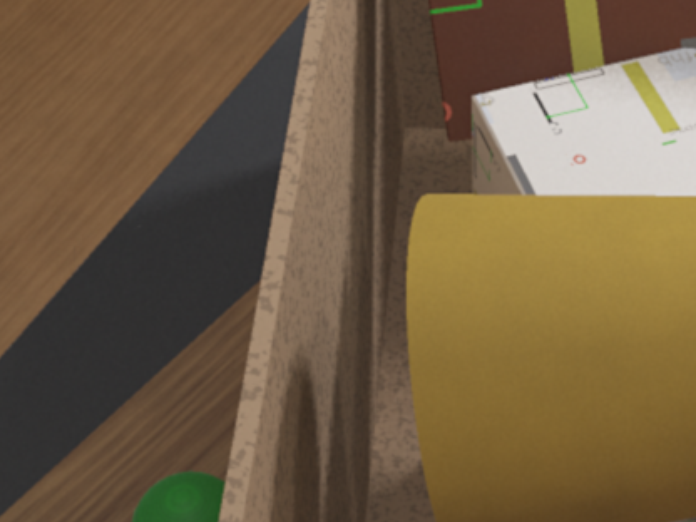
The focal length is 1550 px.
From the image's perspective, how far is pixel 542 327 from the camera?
1.089 feet

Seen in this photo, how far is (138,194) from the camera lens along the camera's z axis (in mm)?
1915

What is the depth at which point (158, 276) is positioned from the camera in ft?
2.11

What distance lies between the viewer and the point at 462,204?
0.36m

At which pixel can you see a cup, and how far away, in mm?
(660, 358), 328 mm

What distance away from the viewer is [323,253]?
413 millimetres

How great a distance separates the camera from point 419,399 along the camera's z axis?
13.12 inches

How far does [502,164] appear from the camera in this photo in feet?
1.45
